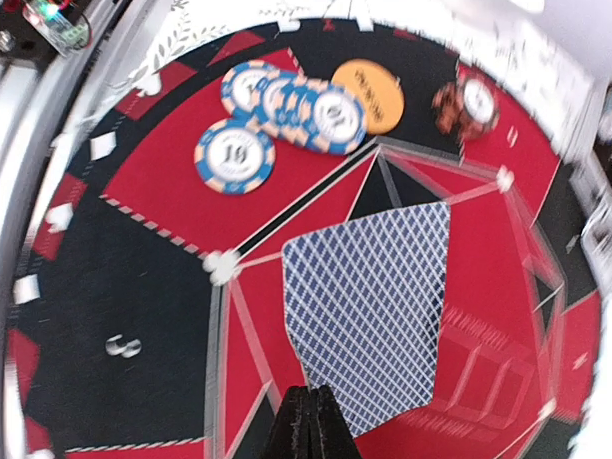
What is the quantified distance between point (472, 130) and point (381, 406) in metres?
0.17

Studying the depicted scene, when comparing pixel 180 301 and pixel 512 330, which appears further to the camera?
pixel 512 330

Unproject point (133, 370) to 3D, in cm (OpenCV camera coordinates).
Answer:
(-8.2, 6.7, 13.9)

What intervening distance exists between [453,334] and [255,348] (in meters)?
0.12

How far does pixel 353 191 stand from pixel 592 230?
0.895ft

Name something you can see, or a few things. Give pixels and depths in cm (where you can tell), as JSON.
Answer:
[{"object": "orange disc", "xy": [368, 93], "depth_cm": 19.3}, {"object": "wristwatch", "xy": [467, 104], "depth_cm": 18.9}, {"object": "blue-backed playing card", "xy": [374, 307]}]

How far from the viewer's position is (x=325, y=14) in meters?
0.20

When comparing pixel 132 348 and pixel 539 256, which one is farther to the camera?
pixel 539 256

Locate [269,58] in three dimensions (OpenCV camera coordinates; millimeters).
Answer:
(-21, -100, 182)

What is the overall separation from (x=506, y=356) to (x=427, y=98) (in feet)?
0.63

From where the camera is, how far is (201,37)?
0.570 feet

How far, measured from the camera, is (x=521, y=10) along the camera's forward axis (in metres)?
0.19

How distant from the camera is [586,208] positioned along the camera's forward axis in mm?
256

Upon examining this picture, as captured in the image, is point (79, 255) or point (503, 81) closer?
point (79, 255)

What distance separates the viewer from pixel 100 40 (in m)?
0.15

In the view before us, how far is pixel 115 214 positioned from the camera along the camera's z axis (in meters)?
0.15

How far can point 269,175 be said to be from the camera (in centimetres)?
17.1

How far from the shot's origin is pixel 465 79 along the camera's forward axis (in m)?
0.19
